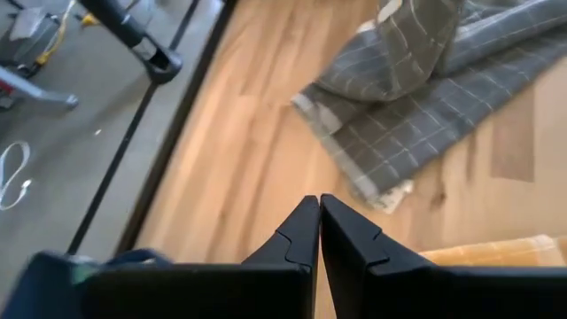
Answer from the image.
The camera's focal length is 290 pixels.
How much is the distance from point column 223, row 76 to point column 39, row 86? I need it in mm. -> ~2515 mm
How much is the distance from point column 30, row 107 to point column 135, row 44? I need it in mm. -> ~1256 mm
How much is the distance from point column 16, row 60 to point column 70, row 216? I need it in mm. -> ~1694 mm
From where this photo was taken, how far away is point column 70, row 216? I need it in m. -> ~1.582 m
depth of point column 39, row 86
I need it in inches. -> ~88.4 in
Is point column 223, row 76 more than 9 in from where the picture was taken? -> yep
